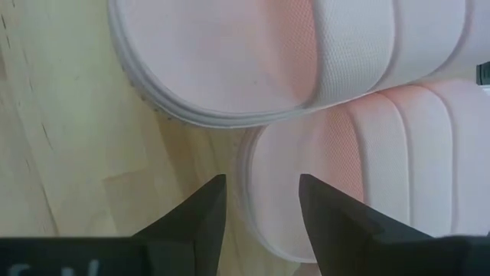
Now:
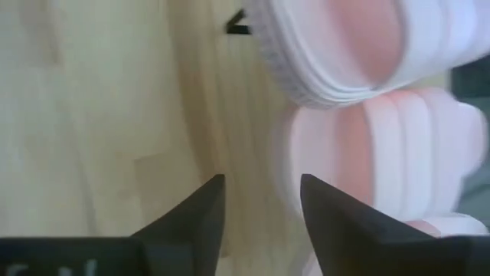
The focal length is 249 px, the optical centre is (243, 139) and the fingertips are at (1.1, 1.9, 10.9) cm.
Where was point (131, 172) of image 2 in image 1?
[103, 192]
